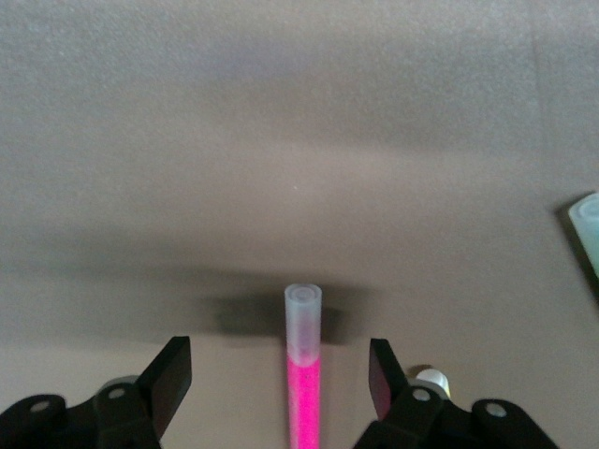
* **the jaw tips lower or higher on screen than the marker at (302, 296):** Lower
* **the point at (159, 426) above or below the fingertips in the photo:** Below
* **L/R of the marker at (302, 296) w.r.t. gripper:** Right
